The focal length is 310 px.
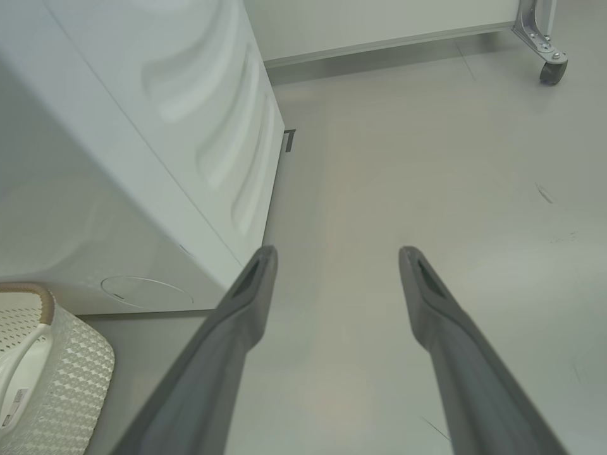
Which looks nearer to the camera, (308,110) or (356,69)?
(308,110)

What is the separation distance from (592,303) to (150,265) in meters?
0.553

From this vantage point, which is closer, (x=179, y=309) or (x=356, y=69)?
(x=179, y=309)

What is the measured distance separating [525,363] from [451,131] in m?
0.486

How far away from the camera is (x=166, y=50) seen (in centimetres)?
33.9

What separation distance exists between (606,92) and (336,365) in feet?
2.618

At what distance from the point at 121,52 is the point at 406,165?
496 millimetres

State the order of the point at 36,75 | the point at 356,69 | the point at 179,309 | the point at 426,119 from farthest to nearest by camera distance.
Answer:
the point at 356,69, the point at 426,119, the point at 179,309, the point at 36,75

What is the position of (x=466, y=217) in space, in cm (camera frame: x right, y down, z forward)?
(26.9, -1.7, 49.8)

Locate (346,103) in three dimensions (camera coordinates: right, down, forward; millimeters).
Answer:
(111, -327, 837)

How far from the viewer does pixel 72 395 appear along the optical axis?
0.378m

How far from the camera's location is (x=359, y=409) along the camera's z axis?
35.6cm

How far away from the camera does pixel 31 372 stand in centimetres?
32.9

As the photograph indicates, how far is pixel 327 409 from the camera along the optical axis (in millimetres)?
365

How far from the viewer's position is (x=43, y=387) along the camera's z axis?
1.118 ft

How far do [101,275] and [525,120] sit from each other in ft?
2.613

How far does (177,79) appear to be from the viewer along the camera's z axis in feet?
1.164

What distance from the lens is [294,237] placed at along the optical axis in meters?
0.566

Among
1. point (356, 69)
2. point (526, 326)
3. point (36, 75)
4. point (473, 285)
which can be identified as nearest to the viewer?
point (36, 75)

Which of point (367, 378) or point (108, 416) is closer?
point (367, 378)

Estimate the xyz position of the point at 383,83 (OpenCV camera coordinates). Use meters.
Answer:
(0.216, -0.391, 0.856)

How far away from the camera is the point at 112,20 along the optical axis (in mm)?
269

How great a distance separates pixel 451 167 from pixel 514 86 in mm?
323
